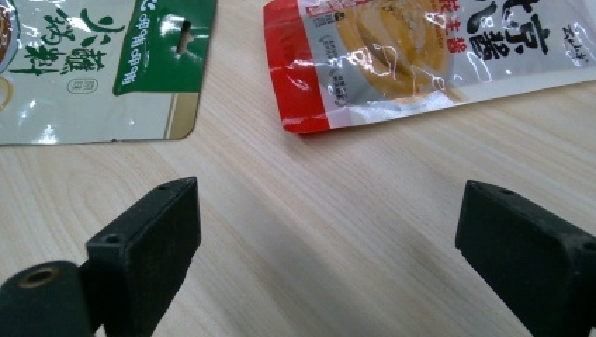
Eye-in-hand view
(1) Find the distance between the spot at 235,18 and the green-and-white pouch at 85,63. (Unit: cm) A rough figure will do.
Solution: It's about 9 centimetres.
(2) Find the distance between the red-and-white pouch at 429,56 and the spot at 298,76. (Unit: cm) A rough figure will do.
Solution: It's about 6 centimetres.
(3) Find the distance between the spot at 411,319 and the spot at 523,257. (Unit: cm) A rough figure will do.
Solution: It's about 6 centimetres.
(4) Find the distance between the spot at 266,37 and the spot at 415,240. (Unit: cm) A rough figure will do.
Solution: It's about 12 centimetres.
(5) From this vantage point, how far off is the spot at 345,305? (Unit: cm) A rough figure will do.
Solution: 11 centimetres, roughly.
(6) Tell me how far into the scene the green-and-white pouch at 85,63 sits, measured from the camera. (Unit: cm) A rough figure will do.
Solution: 17 centimetres from the camera.
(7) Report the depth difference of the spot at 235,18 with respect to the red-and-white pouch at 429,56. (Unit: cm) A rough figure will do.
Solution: The gap is 4 centimetres.
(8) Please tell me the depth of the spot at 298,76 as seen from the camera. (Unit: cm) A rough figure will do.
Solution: 14 centimetres from the camera.
